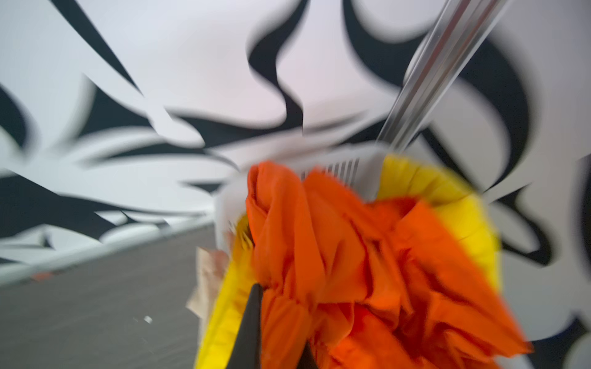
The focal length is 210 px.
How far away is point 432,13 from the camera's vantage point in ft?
0.696

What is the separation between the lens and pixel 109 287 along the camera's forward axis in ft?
1.093

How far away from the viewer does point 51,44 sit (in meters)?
0.153

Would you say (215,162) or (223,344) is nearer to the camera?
(223,344)

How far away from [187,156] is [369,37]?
0.251 metres

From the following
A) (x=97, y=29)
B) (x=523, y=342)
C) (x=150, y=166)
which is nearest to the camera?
(x=97, y=29)

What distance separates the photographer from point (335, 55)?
0.220 meters

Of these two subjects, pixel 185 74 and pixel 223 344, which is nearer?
pixel 223 344

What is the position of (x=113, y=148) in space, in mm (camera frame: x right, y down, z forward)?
(-193, -41, 237)

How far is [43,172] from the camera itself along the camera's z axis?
237mm

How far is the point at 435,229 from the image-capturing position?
0.655ft

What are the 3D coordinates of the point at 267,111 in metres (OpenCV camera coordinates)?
(-0.019, -0.087, 0.256)

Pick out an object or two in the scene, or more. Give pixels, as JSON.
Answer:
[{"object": "orange shorts", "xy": [336, 256]}]

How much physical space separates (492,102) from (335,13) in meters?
0.187

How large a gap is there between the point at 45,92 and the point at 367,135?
1.265 feet

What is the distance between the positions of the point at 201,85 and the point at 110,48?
71mm

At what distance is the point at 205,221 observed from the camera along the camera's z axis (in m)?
0.390

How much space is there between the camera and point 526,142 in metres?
0.200
